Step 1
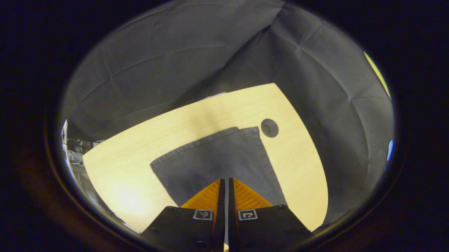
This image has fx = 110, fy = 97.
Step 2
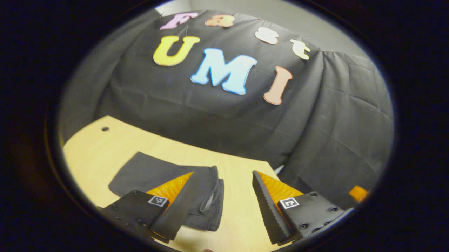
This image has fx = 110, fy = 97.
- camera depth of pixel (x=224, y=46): 59.9 centimetres
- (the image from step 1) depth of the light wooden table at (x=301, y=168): 26.3 centimetres
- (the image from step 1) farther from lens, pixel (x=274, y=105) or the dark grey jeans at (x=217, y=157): pixel (x=274, y=105)
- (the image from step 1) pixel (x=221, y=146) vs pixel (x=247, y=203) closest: pixel (x=247, y=203)
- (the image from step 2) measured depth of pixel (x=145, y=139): 53.3 centimetres
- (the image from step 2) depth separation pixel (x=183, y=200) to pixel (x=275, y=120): 73.8 centimetres
